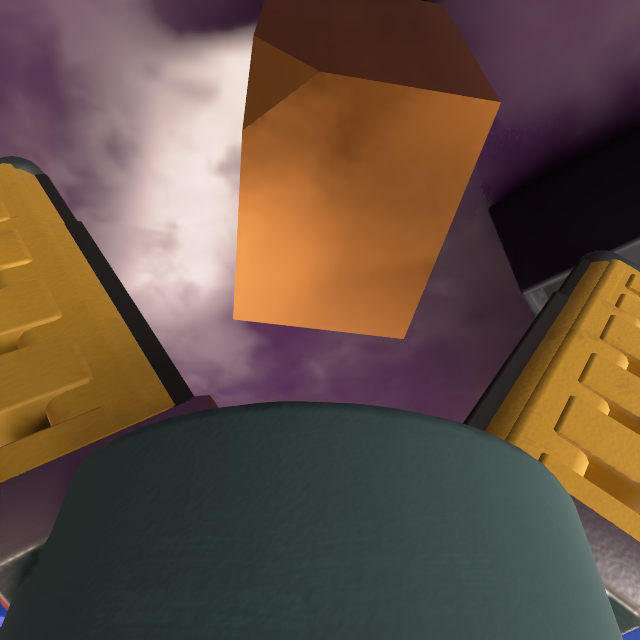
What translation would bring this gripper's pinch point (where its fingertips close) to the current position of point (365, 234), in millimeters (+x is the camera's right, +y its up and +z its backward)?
(11, 7, -4)

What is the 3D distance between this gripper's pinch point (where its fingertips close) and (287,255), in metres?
0.01

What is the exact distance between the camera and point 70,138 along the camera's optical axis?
179mm

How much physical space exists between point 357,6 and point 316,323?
85mm

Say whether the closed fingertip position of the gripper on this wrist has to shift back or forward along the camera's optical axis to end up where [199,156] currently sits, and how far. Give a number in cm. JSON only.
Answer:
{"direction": "forward", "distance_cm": 6.5}

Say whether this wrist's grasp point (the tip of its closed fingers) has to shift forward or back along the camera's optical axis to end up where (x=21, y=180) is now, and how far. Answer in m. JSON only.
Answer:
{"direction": "back", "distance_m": 0.025}

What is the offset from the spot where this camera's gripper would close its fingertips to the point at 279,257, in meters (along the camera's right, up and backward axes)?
(-0.010, 0.002, -0.010)

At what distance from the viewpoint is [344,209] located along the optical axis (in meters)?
0.12

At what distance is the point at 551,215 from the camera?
0.568ft

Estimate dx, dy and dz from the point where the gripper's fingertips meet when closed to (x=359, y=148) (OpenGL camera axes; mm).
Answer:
(8, 23, 11)

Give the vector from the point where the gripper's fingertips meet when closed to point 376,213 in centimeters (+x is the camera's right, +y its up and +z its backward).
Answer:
(1.3, 1.1, 0.0)

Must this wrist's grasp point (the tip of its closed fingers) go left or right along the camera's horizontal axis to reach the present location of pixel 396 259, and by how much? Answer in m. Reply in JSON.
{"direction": "right", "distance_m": 0.019}

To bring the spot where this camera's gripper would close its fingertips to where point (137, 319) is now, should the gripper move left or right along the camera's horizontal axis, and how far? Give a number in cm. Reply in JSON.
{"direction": "left", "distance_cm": 2.8}

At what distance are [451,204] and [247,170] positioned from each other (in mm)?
47

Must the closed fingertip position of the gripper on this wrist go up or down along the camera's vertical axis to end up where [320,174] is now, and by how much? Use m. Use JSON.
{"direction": "up", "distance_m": 0.018}

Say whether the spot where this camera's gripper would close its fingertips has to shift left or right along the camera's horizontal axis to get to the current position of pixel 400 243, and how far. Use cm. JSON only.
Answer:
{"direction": "right", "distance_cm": 2.0}

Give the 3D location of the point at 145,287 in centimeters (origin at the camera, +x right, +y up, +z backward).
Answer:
(-7.9, 1.5, -22.9)

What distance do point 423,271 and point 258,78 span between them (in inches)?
2.37

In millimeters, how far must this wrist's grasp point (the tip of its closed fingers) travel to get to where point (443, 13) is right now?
83

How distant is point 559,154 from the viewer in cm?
18.1
